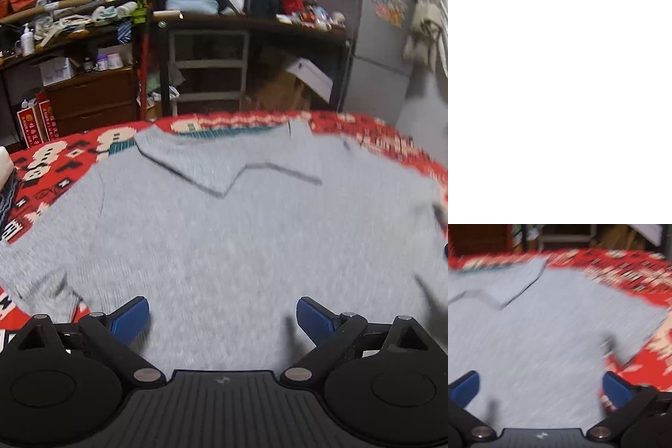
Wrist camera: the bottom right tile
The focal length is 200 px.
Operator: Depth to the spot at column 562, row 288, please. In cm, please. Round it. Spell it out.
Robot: Thirty-five centimetres
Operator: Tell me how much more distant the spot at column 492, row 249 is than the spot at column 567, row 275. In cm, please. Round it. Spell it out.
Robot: Ninety-eight centimetres
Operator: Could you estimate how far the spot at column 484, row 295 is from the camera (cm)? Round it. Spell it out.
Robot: Thirty-three centimetres
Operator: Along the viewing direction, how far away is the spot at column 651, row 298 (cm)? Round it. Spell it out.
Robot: Thirty-three centimetres
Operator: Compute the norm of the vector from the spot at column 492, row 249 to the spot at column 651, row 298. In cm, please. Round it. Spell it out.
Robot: One hundred thirty-six centimetres
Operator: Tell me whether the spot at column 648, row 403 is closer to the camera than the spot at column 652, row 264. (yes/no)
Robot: Yes
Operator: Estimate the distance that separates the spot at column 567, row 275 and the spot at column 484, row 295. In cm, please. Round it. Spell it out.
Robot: Sixteen centimetres
